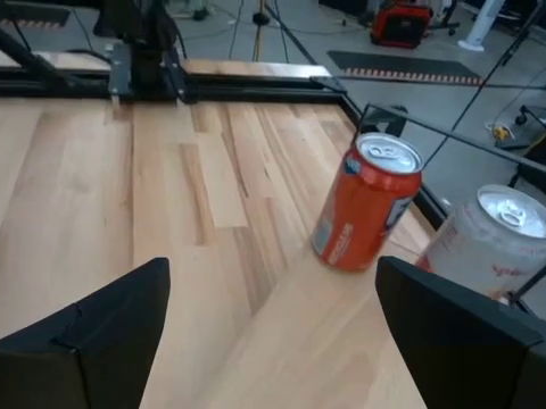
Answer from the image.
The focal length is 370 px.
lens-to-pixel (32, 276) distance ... 340 mm
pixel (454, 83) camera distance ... 3437 mm
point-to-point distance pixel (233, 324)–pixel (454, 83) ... 3703 mm
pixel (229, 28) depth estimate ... 3396 mm
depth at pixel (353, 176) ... 302 mm
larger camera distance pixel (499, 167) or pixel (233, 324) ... pixel (499, 167)
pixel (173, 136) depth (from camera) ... 561 mm
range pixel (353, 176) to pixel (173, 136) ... 349 mm
